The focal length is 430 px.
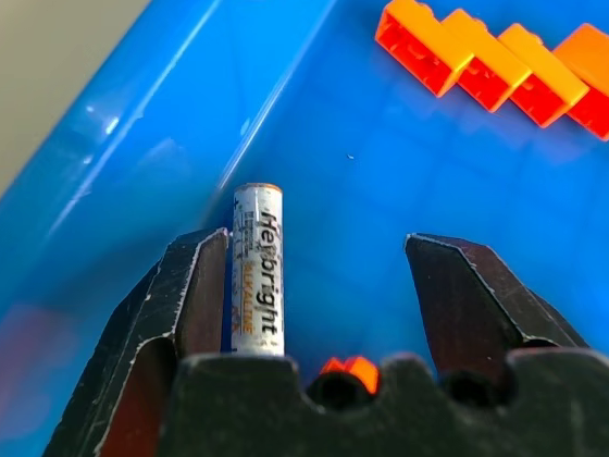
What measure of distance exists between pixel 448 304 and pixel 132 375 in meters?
0.058

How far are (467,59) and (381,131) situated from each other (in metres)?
0.034

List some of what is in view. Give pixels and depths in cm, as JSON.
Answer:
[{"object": "battery", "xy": [258, 268], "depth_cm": 12.2}]

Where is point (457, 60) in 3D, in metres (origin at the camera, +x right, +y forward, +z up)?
(0.048, 0.137, 0.053)

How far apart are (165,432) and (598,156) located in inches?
6.52

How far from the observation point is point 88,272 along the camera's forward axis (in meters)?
0.082

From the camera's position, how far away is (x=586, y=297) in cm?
13.9

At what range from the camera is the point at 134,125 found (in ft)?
0.256

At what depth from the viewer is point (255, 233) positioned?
124 millimetres

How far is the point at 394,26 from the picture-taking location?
0.144 m

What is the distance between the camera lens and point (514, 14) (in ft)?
0.537

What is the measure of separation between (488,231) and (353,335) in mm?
58

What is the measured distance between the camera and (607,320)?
5.38 inches

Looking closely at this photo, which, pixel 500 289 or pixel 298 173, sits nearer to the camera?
pixel 500 289

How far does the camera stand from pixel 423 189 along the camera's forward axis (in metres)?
0.145

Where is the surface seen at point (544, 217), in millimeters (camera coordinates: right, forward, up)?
(81, 146, 4)

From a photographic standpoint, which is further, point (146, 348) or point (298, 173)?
point (298, 173)

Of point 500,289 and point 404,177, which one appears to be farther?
point 404,177
